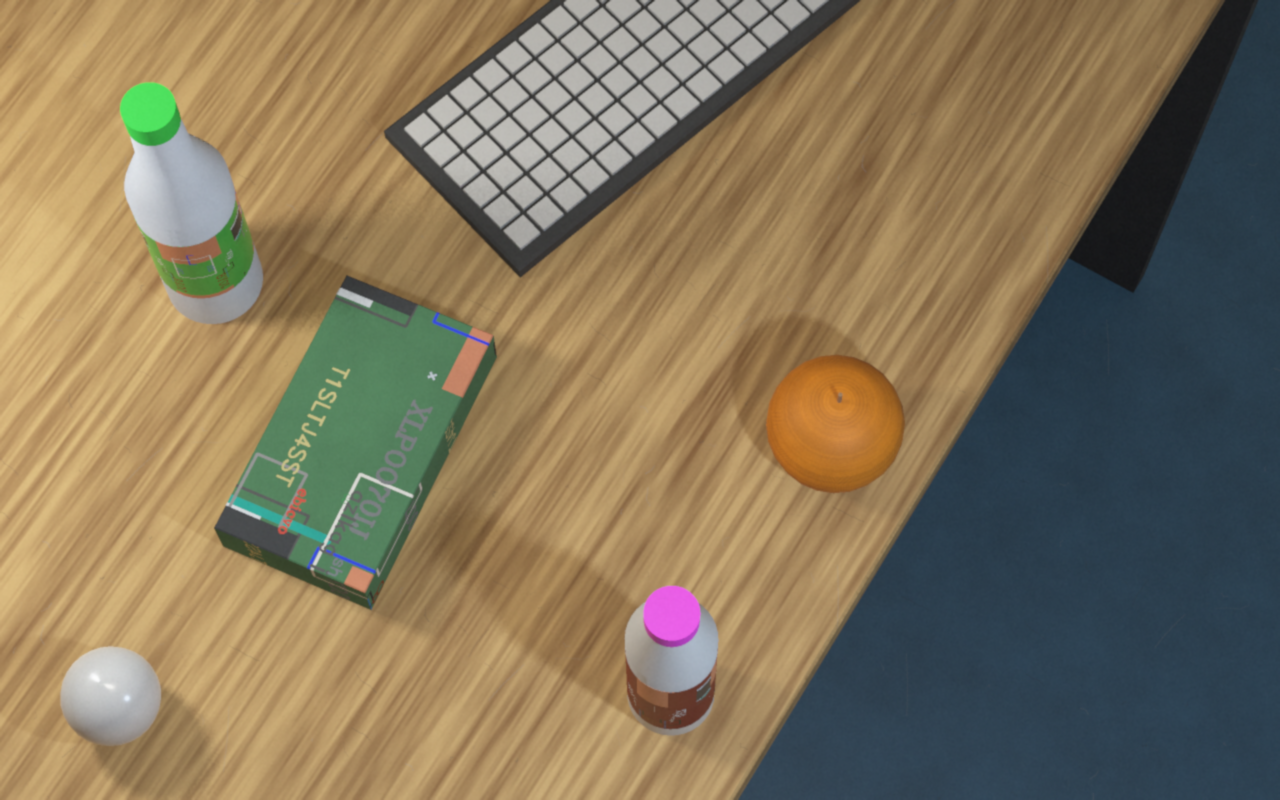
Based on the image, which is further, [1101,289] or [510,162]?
[1101,289]

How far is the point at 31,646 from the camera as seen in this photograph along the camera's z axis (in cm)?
157.4

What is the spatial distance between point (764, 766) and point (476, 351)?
68.8 centimetres

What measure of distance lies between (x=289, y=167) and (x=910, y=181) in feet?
1.281

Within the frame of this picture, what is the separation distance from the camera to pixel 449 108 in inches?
66.18

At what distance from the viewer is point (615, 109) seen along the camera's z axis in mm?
1680

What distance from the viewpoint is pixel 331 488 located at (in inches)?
61.79

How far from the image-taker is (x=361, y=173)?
1.684 metres

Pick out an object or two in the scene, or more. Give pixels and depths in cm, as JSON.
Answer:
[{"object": "ball", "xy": [110, 696], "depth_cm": 150.6}, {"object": "bottle", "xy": [671, 662], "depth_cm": 143.2}]

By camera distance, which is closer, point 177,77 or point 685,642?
point 685,642

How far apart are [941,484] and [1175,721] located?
274 millimetres

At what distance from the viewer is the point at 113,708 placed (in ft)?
4.942

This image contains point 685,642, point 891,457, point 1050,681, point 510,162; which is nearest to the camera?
point 685,642

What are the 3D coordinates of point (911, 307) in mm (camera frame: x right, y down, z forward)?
(167, -57, 1648)

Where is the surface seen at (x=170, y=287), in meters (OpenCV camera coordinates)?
(-0.283, -0.068, 1.611)

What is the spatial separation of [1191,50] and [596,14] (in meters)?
0.384

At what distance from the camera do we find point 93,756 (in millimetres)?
1550

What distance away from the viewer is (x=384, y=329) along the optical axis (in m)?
1.606
